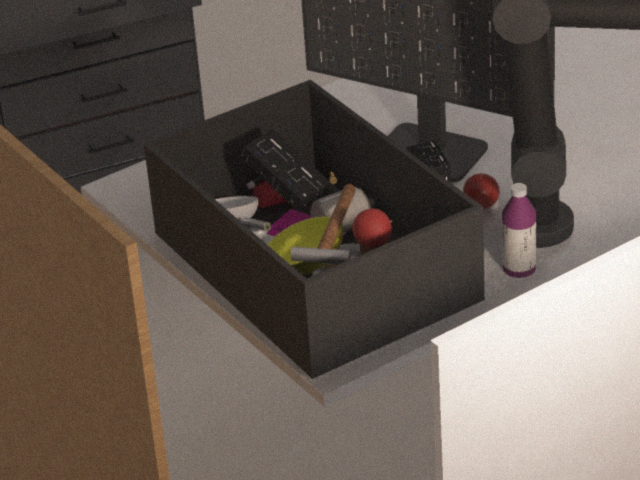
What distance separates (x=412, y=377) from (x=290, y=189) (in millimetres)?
1203

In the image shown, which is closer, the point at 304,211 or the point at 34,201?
the point at 34,201

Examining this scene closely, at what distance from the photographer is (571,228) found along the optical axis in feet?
13.412

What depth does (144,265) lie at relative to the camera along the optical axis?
561.6cm

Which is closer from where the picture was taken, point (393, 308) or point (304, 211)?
point (393, 308)

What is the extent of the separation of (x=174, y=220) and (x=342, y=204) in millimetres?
351

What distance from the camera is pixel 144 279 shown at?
5.562 metres

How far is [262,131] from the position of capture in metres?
4.215

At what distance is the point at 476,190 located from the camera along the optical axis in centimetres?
415.2

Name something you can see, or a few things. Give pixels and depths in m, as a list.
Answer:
- monitor (418, 61): 4.252 m

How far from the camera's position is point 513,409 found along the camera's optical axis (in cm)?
346.5

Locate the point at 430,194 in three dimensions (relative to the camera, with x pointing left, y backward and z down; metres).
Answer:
(-0.215, -3.949, -0.089)

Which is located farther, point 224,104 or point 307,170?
point 224,104

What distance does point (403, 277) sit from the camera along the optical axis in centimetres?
378.5

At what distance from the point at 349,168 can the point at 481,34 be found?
388 mm

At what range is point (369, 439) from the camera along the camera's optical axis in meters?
4.959

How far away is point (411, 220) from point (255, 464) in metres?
1.088

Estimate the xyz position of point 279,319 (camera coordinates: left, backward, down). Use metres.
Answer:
(0.076, -3.806, 0.149)
